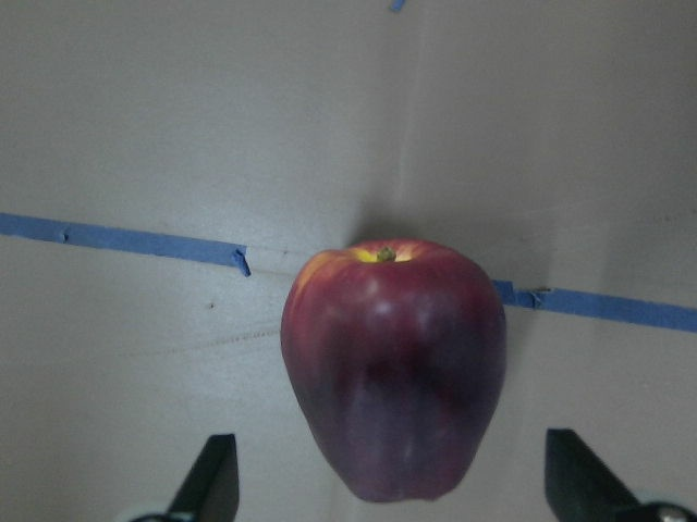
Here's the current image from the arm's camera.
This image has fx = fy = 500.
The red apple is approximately seven centimetres in width.
